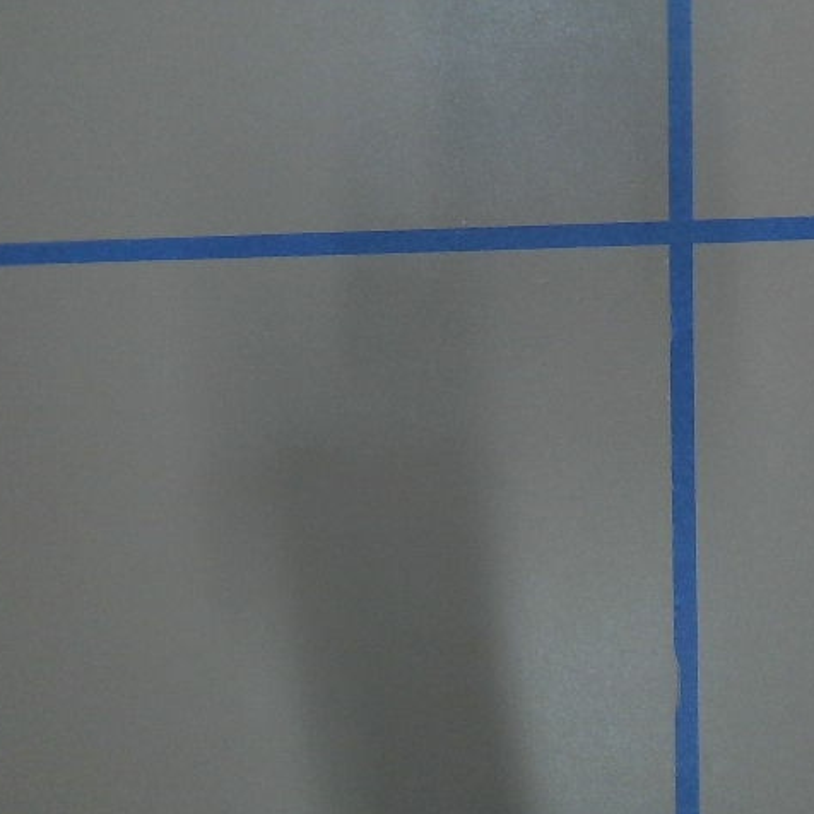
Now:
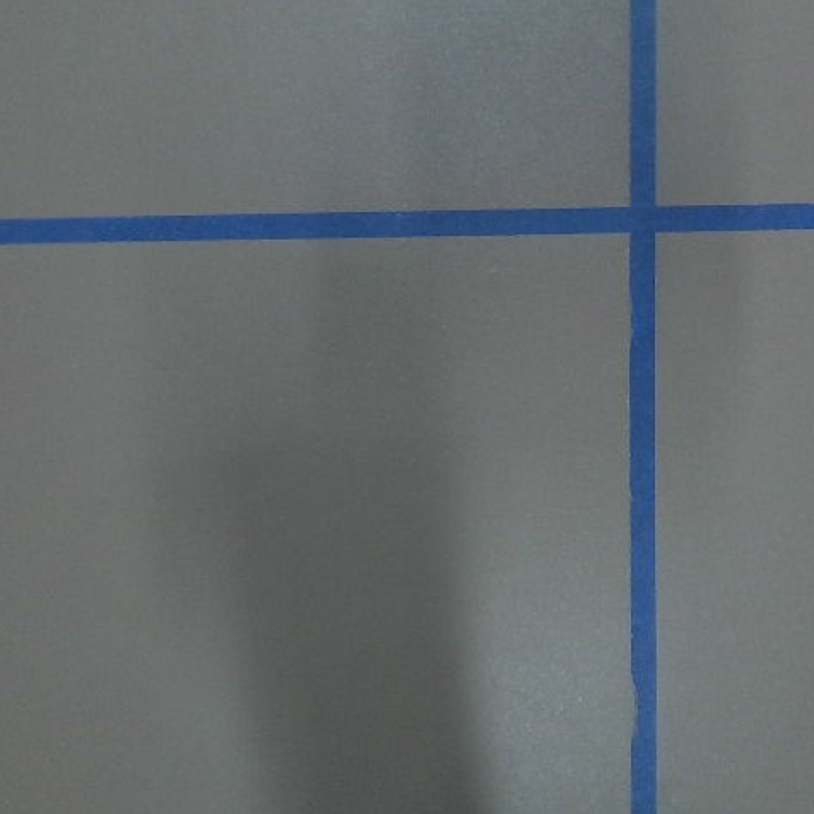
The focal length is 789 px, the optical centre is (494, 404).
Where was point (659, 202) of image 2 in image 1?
[696, 216]
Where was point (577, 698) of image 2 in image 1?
[623, 674]
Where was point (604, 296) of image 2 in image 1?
[646, 302]
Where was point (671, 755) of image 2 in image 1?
[712, 727]
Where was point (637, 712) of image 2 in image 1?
[679, 686]
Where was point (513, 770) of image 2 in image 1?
[565, 741]
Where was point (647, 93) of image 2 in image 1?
[683, 117]
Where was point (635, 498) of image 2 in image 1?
[676, 488]
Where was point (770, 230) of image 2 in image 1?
[798, 240]
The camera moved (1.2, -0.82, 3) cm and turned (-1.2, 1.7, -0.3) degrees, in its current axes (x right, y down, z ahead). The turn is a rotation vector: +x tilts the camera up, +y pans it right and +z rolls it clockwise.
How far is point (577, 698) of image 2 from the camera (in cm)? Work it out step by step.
Match in image 1: (623, 674)
Lens distortion: small
Without the rotation = (623, 674) rotated by (1.2, -1.7, 0.3) degrees = (597, 655)
Parallax in y = 655 − 698 = -43 px
Pixels from centre = 655 − 404 = 251 px
Depth = (focal length × move down − pixels from centre × move ahead) / parallax = (789 × (-0.82) − 251 × 3) / (-43) = (-646.98 − 753) / (-43) = -1399.98 / (-43) = 32.6 cm
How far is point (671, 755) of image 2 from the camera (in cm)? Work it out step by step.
Match in image 1: (712, 727)
Lens distortion: small
Without the rotation = (712, 727) rotated by (1.2, -1.7, 0.3) degrees = (684, 707)
Parallax in y = 707 − 755 = -48 px
Pixels from centre = 707 − 404 = 303 px
Depth = (focal length × move down − pixels from centre × move ahead) / parallax = (789 × (-0.82) − 303 × 3) / (-48) = (-646.98 − 909) / (-48) = -1555.98 / (-48) = 32.4 cm
